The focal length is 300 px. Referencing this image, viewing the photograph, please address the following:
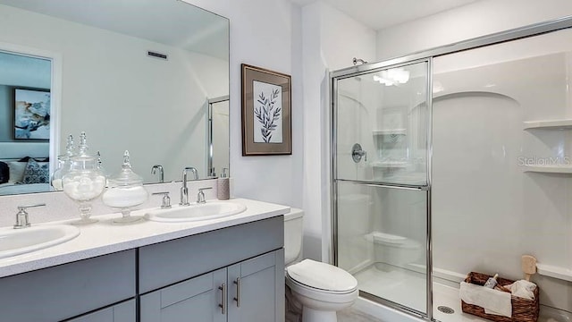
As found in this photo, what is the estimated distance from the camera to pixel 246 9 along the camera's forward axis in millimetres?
2127

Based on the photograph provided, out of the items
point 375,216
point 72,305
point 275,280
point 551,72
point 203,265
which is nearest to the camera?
point 72,305

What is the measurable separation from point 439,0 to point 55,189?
283 centimetres

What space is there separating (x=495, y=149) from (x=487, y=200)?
418 millimetres

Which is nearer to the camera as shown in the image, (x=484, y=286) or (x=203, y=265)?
(x=203, y=265)

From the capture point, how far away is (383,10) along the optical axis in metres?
2.55

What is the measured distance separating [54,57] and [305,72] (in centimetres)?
170

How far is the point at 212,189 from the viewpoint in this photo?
1.91 meters

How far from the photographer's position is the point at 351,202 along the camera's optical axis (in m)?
2.59

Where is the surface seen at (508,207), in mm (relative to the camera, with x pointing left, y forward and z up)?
(-1737, 2354, -365)

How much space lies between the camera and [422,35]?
8.96 feet

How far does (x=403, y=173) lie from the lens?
7.38 feet

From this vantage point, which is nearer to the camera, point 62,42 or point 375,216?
point 62,42

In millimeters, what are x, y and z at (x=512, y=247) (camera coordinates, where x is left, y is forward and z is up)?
(-1751, 2336, -667)

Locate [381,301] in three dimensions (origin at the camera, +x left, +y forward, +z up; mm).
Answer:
(-707, 2246, -1046)

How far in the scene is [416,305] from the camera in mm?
2135

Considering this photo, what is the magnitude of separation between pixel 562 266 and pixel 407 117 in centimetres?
146

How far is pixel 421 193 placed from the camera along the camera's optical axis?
215cm

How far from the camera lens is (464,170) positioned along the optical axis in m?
2.59

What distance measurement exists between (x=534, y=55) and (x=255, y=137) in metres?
2.09

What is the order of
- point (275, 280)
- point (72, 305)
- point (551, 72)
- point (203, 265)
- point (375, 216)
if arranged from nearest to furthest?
point (72, 305) → point (203, 265) → point (275, 280) → point (551, 72) → point (375, 216)

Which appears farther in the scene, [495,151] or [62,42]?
[495,151]

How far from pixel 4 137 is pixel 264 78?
4.92 feet
